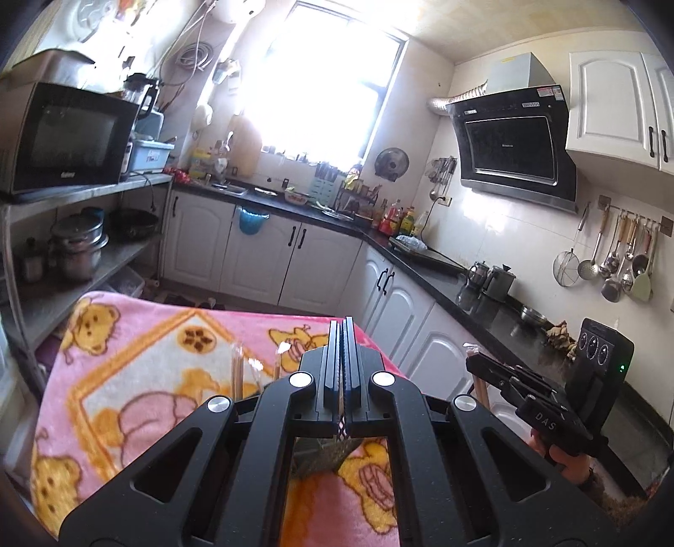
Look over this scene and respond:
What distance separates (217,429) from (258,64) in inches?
92.12

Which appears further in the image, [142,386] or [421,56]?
[421,56]

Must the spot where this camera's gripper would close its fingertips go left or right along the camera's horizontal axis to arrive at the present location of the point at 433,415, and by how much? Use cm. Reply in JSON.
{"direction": "right", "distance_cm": 3.1}

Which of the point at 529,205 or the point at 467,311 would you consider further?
the point at 529,205

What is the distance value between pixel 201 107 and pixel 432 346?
6.418ft

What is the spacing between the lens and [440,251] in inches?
68.88

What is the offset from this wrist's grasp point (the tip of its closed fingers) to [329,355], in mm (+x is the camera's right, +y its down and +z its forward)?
(-2, -1, -34)

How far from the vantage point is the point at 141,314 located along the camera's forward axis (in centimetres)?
47.4

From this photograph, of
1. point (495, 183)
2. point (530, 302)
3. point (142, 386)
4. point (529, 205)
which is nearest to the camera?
point (142, 386)

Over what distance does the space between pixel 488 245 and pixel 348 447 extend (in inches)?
56.42

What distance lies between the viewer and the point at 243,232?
1.467 meters

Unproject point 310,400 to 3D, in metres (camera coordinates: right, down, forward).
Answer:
(-0.008, 0.042, 0.075)

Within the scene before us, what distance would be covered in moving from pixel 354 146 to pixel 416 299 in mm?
1571

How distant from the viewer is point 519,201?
116.4 centimetres

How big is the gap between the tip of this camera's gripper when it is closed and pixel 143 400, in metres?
0.398

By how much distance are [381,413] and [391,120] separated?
2.348 meters

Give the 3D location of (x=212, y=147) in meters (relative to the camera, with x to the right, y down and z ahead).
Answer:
(-0.949, -0.927, 1.672)

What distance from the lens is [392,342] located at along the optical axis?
1.135 metres

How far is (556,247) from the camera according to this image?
0.912m

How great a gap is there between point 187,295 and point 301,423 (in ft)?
5.728

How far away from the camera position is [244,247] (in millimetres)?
1501

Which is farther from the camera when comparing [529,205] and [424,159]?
[424,159]

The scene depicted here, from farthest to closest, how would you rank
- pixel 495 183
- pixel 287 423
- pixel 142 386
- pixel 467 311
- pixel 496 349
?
pixel 495 183, pixel 467 311, pixel 496 349, pixel 142 386, pixel 287 423

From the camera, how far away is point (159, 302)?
133.1cm

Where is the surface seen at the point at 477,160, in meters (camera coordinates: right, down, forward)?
(0.881, -0.675, 1.343)

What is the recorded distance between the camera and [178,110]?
1.271 metres

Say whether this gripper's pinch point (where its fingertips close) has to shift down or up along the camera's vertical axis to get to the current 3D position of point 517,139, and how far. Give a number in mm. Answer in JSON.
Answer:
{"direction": "up", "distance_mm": 695}
